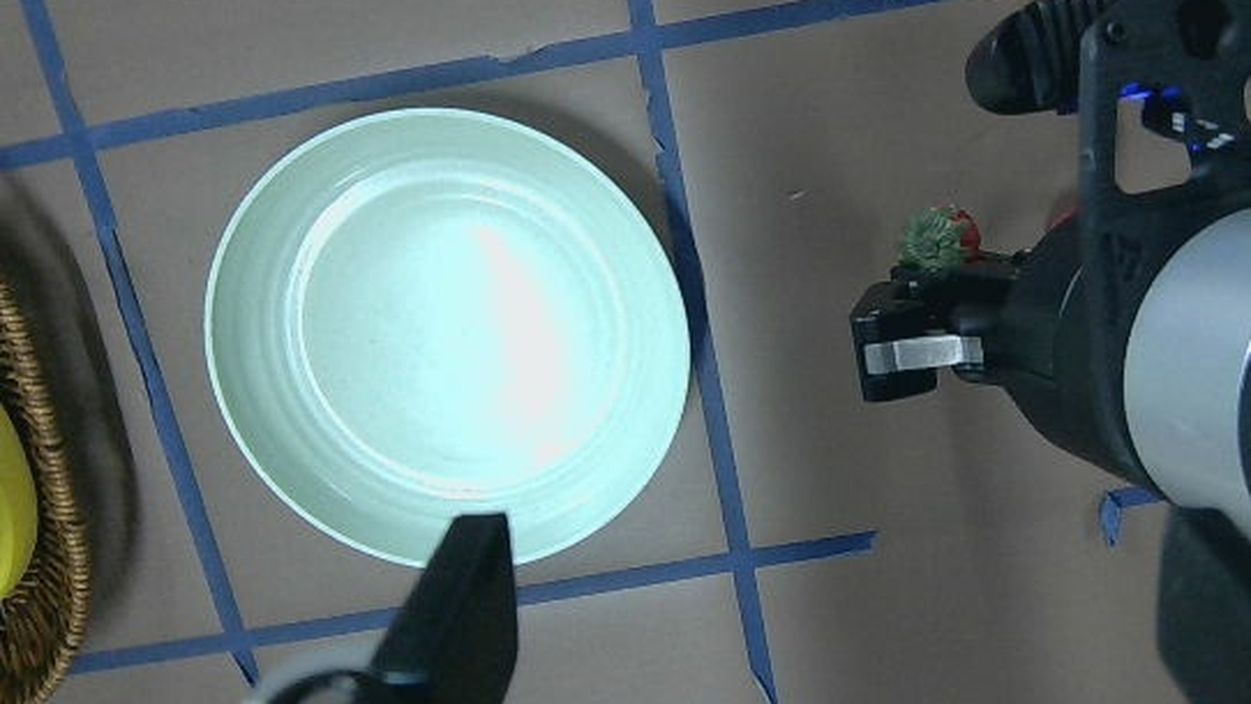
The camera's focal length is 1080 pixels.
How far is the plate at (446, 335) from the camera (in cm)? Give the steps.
Physical size ~ 19.7 cm
Opposite edges: (204, 338), (688, 338)
Size in the image = 688 - 204 = 484 px
Distance from the camera = focal length * physical size / size in the image = 1080 * 19.7 / 484 = 44.0 cm
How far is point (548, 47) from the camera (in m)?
0.434
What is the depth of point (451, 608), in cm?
11.8
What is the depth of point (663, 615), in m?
0.502
